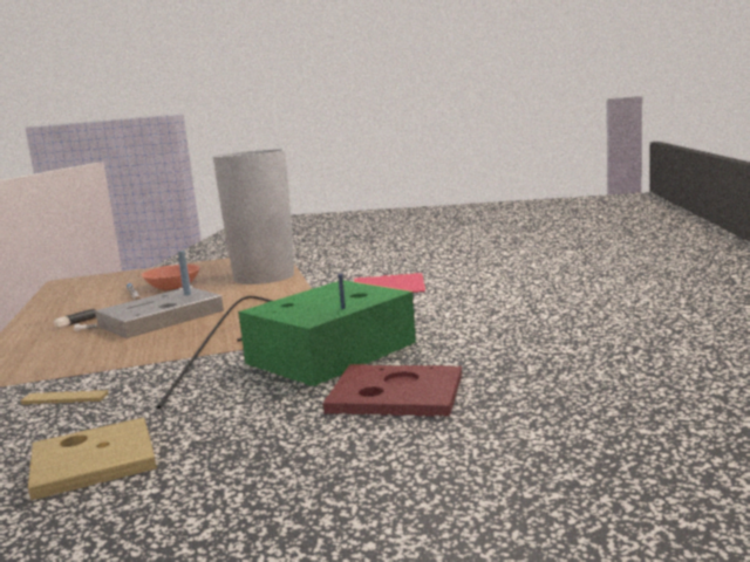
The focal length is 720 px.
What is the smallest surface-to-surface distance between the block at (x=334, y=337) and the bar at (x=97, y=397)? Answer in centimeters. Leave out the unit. 13.3
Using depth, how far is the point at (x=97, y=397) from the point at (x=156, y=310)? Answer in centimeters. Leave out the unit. 22.9
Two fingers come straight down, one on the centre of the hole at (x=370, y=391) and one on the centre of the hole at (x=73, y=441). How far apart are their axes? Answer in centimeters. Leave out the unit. 24.0
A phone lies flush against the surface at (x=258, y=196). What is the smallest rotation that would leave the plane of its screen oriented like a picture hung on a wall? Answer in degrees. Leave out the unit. 2
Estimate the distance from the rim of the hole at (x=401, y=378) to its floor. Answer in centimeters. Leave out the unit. 0.5
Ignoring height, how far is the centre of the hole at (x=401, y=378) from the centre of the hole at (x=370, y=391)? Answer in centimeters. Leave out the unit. 3.7
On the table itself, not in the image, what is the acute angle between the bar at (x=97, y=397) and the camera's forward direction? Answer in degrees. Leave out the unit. 84
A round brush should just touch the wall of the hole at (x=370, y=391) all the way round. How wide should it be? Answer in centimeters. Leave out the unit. 2.3
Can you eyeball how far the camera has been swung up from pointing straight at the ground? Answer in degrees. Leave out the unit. 76
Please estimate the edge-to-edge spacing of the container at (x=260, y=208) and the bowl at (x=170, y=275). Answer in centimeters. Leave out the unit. 4.7
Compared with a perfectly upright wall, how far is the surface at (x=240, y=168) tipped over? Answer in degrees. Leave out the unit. 0
